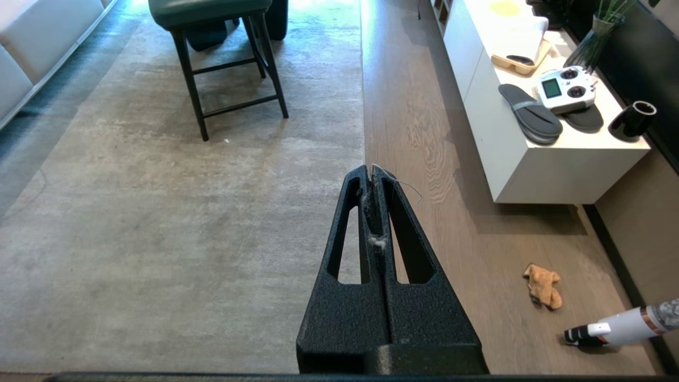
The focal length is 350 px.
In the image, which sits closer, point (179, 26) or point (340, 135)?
point (179, 26)

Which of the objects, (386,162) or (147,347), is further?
(386,162)

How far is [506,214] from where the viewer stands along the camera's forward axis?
1384 millimetres

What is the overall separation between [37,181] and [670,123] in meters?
2.37

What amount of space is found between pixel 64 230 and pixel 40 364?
0.50 m

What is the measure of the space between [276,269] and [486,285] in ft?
2.45

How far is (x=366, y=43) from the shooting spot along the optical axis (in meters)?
2.16

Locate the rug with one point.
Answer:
(186,212)

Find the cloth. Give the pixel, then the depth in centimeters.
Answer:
(543, 278), 115.2 centimeters

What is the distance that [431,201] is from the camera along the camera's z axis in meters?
1.42

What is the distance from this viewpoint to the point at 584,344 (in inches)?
41.18

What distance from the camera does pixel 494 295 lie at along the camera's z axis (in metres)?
1.18

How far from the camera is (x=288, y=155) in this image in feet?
5.16

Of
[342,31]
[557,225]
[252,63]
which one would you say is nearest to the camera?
[557,225]

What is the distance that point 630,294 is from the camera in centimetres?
116.0

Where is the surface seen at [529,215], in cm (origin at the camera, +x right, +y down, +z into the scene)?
(77.1, 7.1, 138.1)

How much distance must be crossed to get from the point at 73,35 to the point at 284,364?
204.3cm

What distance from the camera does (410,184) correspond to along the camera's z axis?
147.4 centimetres

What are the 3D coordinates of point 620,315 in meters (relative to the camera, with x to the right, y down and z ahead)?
(0.807, 0.334, 0.970)
